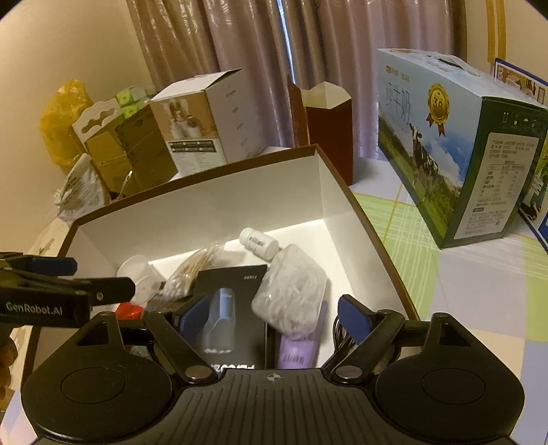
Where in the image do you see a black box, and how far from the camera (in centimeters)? <236, 308>, 23.7 centimeters
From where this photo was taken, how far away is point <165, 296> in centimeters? 28.5 centimeters
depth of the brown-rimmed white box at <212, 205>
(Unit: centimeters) 31.0 centimeters
